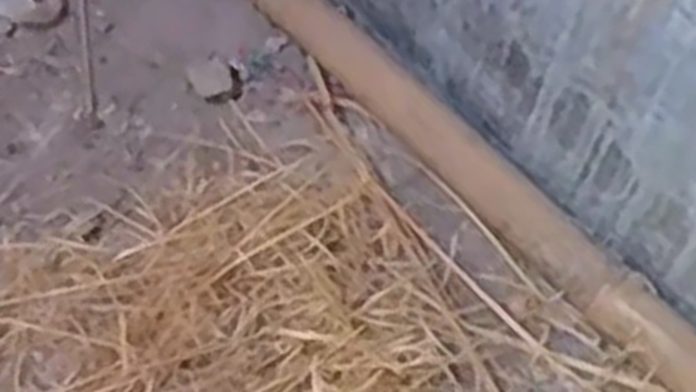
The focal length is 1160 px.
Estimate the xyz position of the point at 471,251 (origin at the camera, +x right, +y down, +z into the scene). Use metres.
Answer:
(0.134, 0.061, 1.280)

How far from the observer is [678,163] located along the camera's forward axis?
44.86 inches

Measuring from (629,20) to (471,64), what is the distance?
0.276m

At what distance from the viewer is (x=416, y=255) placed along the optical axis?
120.8 cm

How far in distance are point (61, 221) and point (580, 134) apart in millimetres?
557

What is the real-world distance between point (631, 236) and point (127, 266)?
1.716ft

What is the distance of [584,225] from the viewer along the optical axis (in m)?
1.281

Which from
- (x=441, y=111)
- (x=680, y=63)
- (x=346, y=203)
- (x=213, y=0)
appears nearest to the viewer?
(x=680, y=63)

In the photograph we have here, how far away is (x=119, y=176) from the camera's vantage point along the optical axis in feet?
4.166

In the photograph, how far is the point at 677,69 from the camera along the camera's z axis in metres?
1.079

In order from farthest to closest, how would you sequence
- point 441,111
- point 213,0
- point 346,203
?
point 213,0, point 441,111, point 346,203

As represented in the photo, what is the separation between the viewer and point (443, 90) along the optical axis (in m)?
1.406

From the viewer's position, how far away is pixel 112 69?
4.589 feet

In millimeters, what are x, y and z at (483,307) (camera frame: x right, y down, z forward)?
(137, 114, 1192)

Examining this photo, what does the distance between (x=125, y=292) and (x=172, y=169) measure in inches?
7.99

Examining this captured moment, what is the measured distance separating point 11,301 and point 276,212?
278 mm

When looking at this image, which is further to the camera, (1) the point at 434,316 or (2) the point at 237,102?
(2) the point at 237,102

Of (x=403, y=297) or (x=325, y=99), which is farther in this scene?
(x=325, y=99)

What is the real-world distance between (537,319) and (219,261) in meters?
0.335

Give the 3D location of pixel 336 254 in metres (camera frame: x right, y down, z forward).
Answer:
(-0.012, 0.059, 1.174)

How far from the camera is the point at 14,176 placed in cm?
128.2

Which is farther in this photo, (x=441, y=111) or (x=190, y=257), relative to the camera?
(x=441, y=111)

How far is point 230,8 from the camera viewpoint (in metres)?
1.475
